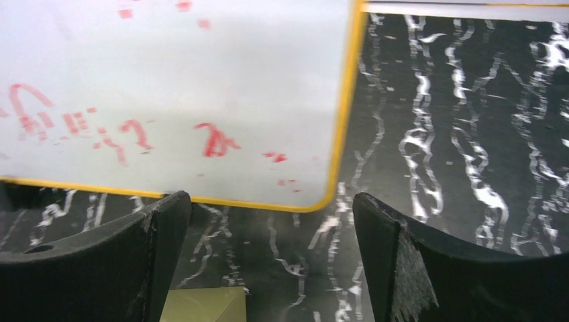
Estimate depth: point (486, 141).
Approximately 26.0 centimeters
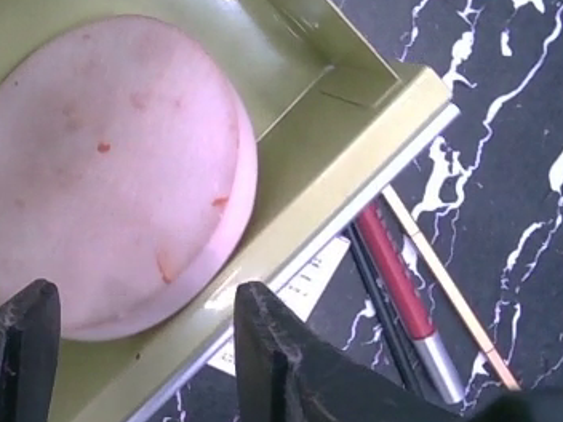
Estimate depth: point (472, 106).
Approximately 32.6 centimeters
